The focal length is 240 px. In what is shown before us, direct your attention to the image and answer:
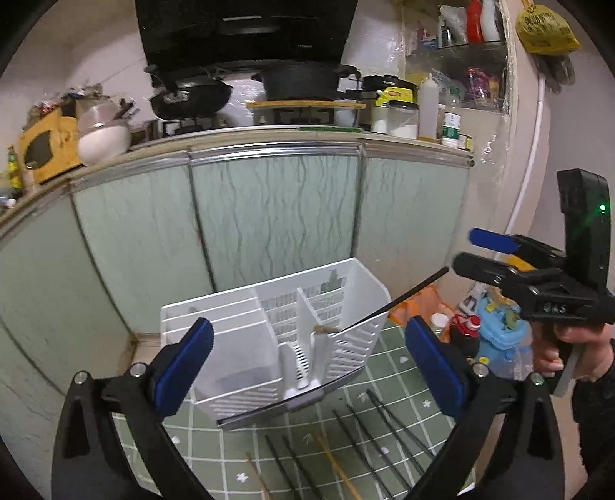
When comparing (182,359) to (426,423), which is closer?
(182,359)

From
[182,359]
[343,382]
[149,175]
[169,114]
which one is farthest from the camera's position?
[169,114]

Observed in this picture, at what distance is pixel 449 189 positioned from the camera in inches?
26.90

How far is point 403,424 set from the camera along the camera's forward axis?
26.5cm

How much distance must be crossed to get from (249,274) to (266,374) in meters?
0.517

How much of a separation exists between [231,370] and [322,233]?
0.526m

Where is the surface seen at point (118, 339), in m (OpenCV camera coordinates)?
(-0.761, 0.335, 0.682)

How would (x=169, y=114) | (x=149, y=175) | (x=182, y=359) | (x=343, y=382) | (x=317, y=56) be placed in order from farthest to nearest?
1. (x=317, y=56)
2. (x=169, y=114)
3. (x=149, y=175)
4. (x=343, y=382)
5. (x=182, y=359)

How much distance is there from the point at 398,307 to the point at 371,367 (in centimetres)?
41.0

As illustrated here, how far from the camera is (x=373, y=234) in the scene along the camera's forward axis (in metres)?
0.711

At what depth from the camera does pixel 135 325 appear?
757mm

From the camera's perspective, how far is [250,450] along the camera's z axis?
233mm

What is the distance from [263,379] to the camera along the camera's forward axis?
0.235 m

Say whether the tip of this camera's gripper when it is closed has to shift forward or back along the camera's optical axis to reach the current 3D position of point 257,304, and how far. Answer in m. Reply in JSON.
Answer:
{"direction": "forward", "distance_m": 0.100}

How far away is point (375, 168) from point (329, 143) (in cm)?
14.5

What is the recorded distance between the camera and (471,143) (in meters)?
0.610

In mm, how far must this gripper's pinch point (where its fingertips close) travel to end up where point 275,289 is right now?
142

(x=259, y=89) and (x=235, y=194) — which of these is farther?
(x=259, y=89)

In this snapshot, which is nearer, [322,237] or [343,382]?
[343,382]

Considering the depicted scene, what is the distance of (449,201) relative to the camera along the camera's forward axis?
70.8cm

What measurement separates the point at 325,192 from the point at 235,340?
50.8 centimetres

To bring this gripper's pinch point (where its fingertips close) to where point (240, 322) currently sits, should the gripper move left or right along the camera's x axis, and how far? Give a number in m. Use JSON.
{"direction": "left", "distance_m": 0.063}

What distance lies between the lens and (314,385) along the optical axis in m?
0.291

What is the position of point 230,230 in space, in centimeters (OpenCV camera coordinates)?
(-21.8, -7.1, 63.5)

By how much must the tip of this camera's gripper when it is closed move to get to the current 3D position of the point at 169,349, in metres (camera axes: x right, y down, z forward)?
(-0.056, 0.003, -0.052)

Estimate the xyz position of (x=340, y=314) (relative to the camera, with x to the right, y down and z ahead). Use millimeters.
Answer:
(48, 86, 341)

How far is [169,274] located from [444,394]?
2.554 ft
